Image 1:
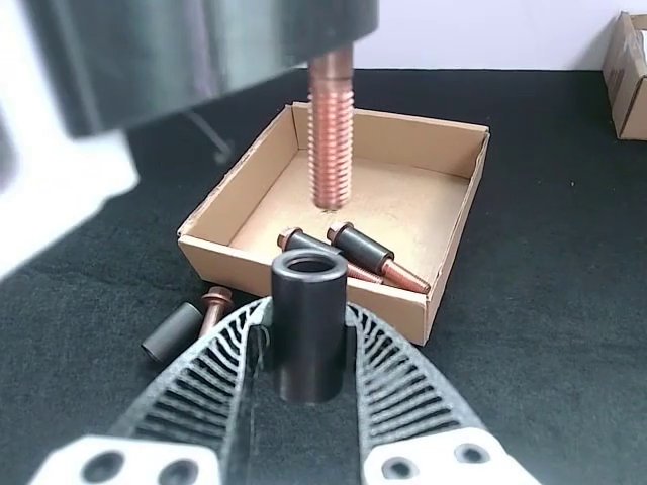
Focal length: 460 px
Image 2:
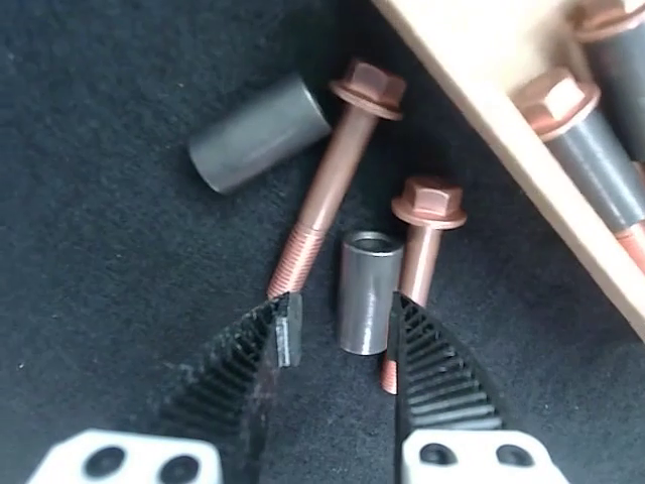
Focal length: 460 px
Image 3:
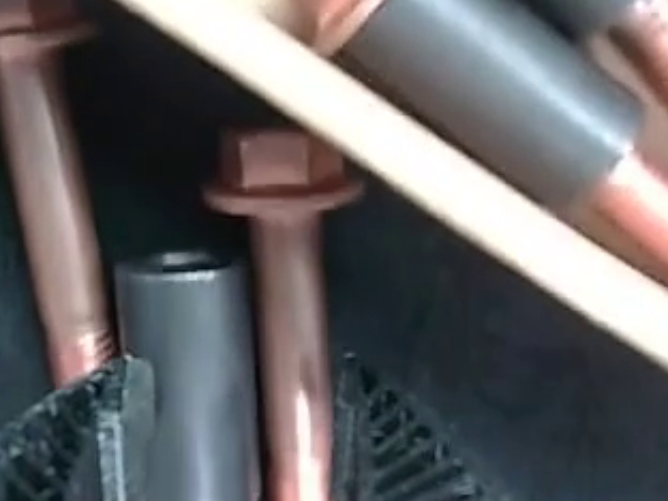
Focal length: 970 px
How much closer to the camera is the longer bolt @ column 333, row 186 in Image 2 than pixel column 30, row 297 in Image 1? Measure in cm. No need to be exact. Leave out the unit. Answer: 19
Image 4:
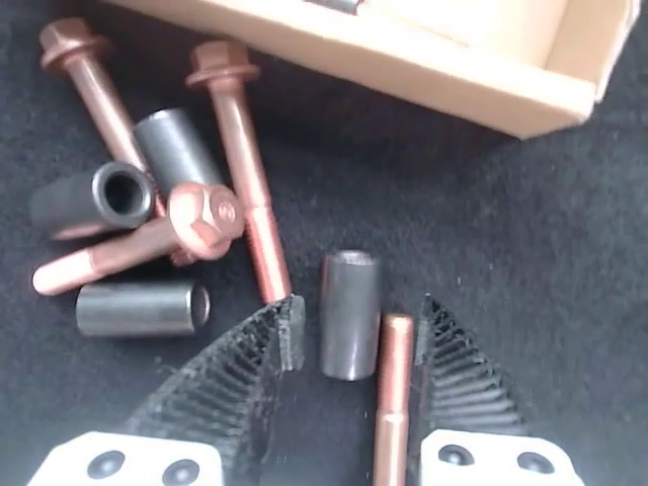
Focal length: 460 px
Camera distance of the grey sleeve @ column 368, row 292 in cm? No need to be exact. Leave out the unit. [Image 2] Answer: 15
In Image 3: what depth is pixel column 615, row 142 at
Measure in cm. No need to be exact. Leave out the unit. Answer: 13
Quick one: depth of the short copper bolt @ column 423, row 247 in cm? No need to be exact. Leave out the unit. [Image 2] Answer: 15
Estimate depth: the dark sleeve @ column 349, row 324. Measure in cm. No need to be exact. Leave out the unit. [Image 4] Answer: 14
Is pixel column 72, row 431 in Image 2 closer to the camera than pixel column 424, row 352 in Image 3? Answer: No.
